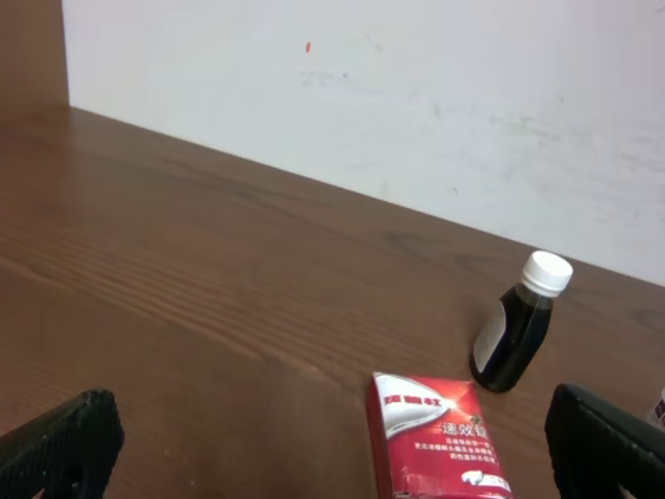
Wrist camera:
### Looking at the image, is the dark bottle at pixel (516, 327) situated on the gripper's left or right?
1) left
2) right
2) right

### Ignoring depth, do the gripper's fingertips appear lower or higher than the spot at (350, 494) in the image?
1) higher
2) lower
1) higher

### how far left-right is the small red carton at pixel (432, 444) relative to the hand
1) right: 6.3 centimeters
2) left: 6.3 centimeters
1) right: 6.3 centimeters

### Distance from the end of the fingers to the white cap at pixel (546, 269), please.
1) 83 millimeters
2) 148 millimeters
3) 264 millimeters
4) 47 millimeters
3) 264 millimeters

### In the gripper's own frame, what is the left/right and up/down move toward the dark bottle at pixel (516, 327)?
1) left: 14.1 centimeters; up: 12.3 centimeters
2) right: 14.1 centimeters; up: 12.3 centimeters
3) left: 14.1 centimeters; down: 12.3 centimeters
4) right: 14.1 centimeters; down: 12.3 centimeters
4) right: 14.1 centimeters; down: 12.3 centimeters

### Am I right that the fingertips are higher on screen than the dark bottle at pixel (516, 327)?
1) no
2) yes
1) no

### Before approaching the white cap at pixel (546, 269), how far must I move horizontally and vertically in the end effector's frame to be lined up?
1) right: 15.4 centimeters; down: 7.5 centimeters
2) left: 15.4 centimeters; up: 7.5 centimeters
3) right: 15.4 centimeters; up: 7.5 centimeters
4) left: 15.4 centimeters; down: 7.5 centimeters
1) right: 15.4 centimeters; down: 7.5 centimeters

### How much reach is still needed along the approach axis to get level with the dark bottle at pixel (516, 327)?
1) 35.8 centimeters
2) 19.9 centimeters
2) 19.9 centimeters

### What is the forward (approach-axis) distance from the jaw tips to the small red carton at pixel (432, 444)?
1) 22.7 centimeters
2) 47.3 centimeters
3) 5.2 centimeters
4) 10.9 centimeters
4) 10.9 centimeters

